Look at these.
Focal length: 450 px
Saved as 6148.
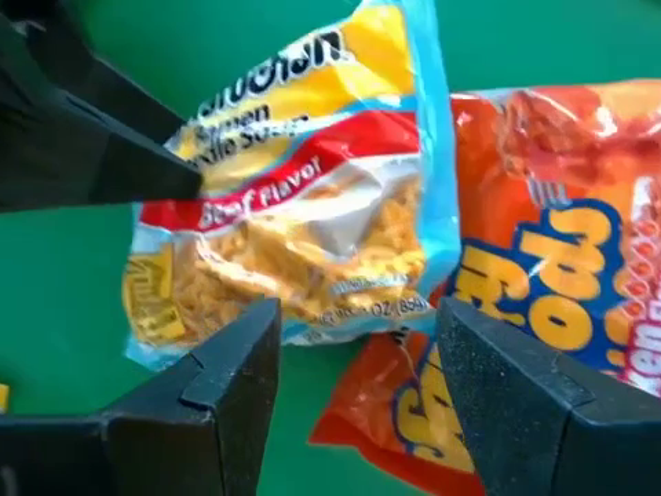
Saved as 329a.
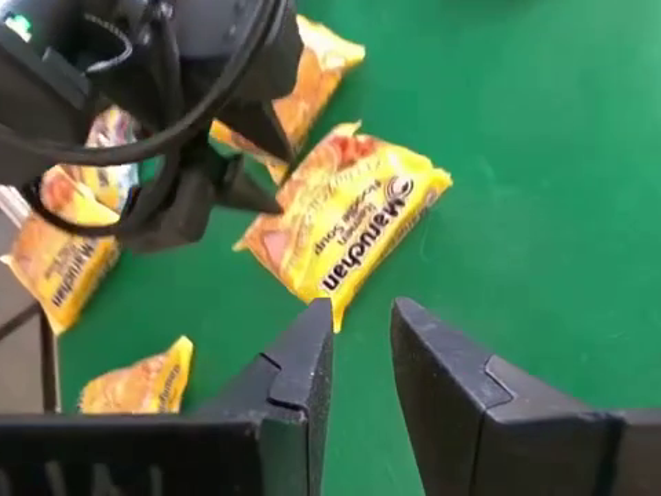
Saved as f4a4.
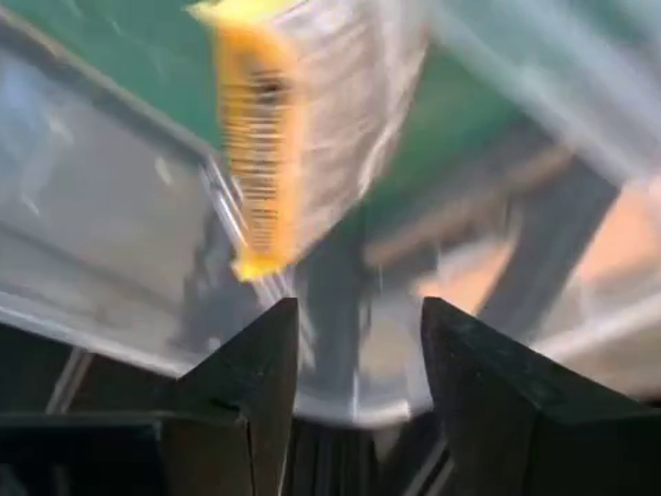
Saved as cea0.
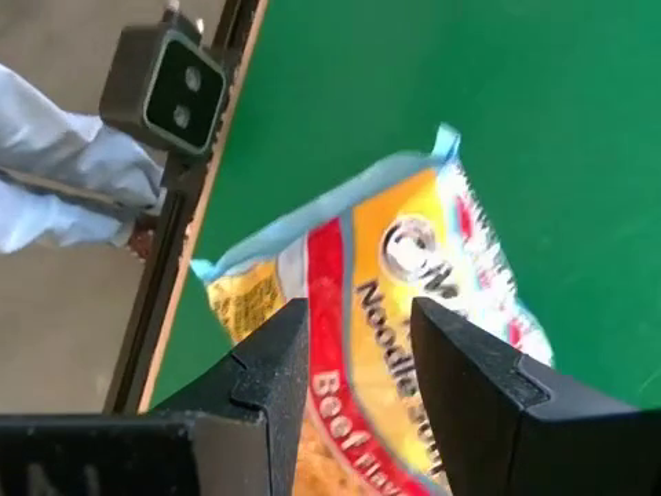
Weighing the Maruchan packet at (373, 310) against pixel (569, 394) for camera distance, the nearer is pixel (569, 394).
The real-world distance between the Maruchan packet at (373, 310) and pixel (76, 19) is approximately 184.1 cm.
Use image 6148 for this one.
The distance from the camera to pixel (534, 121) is 13.0 cm.
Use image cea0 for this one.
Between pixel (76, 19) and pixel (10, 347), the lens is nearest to pixel (10, 347).
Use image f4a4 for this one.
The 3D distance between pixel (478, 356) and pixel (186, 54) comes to 22.9 cm.
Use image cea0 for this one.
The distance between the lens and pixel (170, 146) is 20.6 cm.
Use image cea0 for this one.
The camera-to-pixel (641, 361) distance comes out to 16.6 cm.
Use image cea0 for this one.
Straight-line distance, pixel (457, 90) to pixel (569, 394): 16.6 cm.
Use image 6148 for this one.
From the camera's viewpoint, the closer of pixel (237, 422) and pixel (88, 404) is pixel (237, 422).
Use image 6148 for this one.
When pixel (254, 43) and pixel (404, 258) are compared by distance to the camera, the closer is pixel (404, 258).
